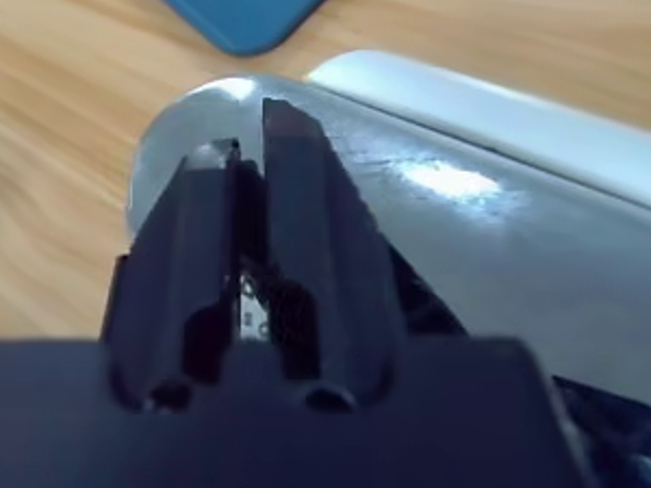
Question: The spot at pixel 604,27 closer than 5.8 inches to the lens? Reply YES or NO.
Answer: NO

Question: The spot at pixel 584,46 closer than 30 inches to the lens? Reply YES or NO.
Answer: YES

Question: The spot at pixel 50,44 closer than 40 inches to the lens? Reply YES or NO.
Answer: YES

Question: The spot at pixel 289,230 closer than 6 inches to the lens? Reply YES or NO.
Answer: YES

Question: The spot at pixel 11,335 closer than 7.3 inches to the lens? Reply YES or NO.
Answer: NO

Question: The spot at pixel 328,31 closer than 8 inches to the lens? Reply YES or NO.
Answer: NO

